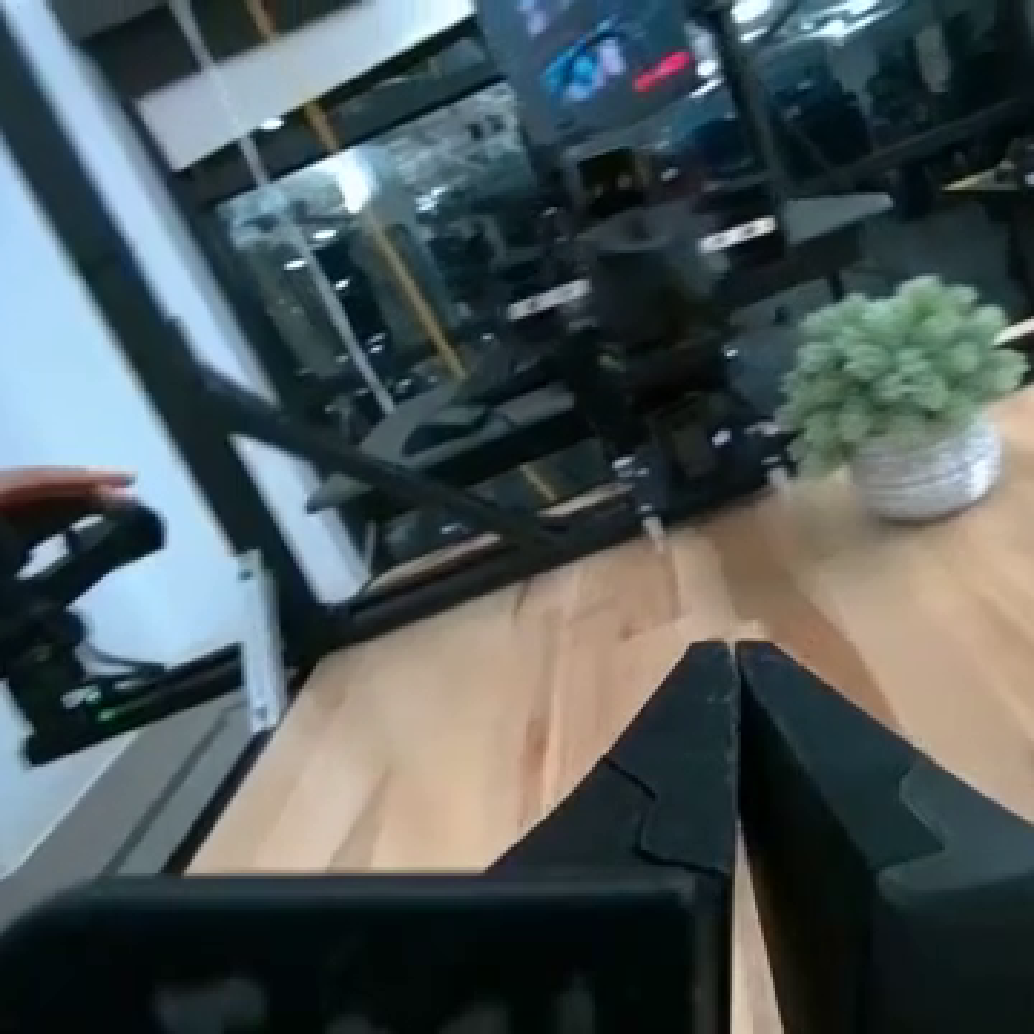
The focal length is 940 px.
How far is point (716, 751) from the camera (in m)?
0.08
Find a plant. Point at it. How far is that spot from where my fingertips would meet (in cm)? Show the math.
Where the fingertips would meet: pixel (747, 677), depth ≈ 10.9 cm
Plant: pixel (903, 371), depth ≈ 53.0 cm
Forward = object depth - fingertip depth = 53.0 - 10.9 = 42.1 cm
Right of the fingertips ≈ 12.9 cm
Down from the fingertips ≈ -10.2 cm
Total distance = √(forward² + right² + down²) = √(42.1² + 12.9² + (-10.2)²) = 45.2 cm
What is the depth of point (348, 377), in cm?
365.6
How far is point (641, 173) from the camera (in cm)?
59.3
